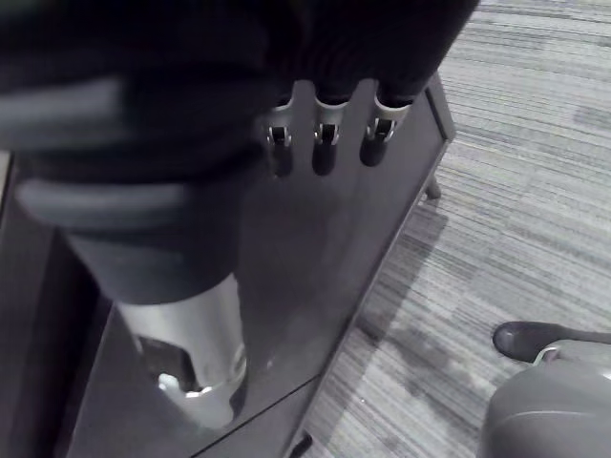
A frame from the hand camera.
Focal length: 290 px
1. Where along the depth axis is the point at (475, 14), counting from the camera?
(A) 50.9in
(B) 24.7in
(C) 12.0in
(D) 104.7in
B
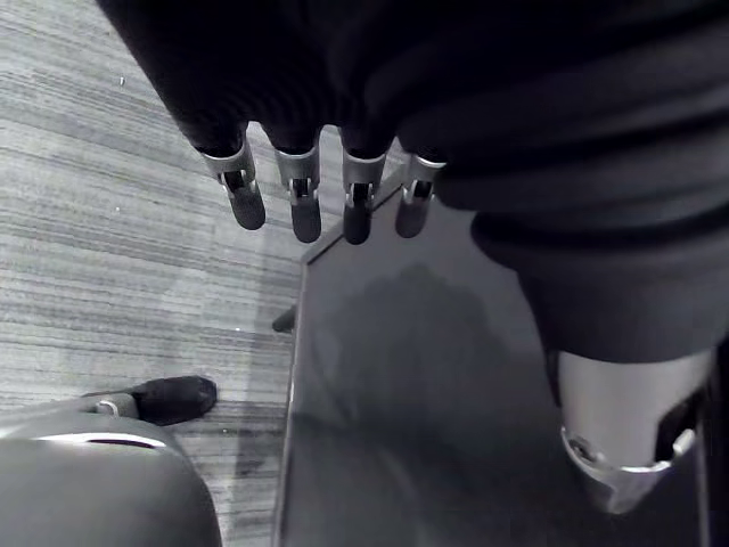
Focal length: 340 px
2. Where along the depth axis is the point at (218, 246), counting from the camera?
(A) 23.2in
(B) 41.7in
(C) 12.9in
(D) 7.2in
A
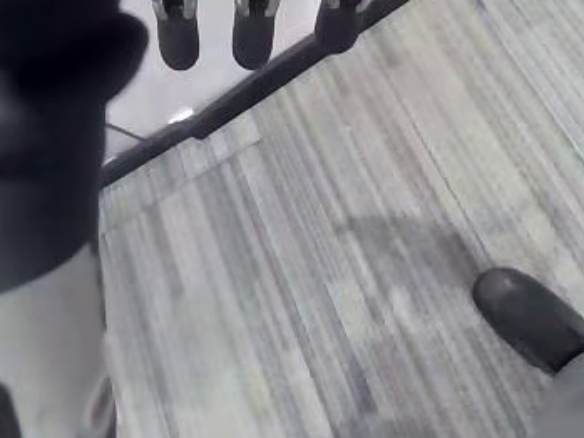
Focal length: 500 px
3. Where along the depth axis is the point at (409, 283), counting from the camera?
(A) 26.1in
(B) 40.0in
A
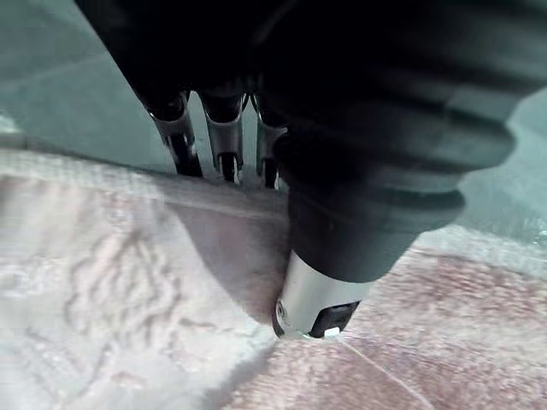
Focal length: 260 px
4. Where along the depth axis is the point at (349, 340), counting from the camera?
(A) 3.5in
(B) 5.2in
B
